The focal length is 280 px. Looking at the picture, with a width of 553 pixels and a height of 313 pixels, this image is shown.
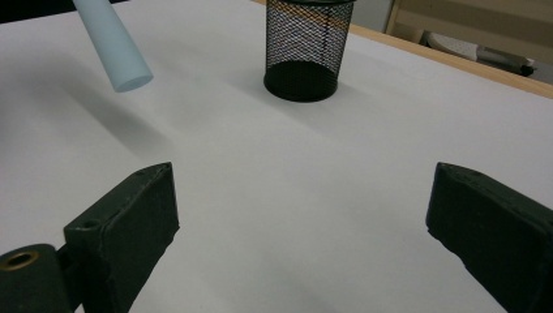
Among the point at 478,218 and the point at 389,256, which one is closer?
the point at 478,218

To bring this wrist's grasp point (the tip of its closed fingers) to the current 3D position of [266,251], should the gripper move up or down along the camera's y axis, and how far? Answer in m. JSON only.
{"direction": "down", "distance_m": 0.052}

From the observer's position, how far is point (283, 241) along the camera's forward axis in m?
0.179

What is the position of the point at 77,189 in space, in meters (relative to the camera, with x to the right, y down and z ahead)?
(-0.143, 0.024, 0.203)

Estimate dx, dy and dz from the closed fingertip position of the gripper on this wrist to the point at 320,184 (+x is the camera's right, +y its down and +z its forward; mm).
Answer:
(25, 15, 102)

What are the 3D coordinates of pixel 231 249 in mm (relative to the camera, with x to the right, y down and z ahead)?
(-27, 58, 174)

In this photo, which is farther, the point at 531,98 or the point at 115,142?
the point at 531,98

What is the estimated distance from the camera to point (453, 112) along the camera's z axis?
0.947 ft

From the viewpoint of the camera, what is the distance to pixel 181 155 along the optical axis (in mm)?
232

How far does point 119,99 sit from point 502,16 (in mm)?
1409

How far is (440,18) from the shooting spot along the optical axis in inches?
48.94

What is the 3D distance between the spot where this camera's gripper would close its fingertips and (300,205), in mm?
92

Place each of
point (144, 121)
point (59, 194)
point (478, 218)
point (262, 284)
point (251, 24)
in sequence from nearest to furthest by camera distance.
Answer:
point (478, 218), point (262, 284), point (59, 194), point (144, 121), point (251, 24)

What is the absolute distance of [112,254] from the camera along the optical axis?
0.061m

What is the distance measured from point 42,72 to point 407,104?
0.408 metres

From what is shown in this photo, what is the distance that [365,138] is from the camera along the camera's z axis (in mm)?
255

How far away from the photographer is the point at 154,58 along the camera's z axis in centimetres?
35.6

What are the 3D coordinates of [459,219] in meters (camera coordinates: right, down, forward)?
(0.053, 0.018, 0.081)

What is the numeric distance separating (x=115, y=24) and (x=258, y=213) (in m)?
0.182

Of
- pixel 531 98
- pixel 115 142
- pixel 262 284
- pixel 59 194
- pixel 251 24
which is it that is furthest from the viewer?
pixel 251 24

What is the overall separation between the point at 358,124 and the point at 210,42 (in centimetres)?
24.6

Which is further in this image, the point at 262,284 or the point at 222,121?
the point at 222,121

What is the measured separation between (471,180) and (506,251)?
2.0cm

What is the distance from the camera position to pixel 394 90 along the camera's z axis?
0.317 meters

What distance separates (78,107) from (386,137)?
295 mm

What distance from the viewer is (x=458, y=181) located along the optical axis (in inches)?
3.20

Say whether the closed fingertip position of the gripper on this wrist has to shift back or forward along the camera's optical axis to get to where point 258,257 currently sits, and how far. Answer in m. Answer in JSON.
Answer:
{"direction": "forward", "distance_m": 0.058}
